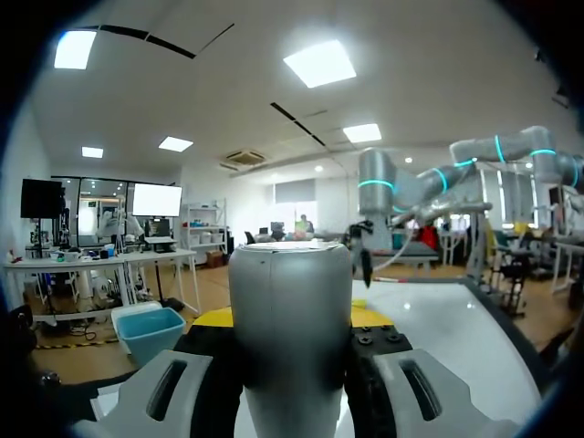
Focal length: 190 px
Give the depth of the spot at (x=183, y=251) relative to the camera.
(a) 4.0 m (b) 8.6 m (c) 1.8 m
c
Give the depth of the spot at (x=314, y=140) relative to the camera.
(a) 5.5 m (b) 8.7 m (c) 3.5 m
c
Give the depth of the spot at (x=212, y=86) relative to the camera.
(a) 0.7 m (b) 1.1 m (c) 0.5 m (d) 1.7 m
d
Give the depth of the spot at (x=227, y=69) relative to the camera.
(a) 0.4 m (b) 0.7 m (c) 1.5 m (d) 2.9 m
c
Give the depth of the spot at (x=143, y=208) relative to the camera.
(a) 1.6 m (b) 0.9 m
a
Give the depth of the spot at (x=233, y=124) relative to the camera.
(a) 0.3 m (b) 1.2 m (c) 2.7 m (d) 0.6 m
c
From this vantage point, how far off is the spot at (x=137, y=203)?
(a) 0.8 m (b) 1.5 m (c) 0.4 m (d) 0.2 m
b
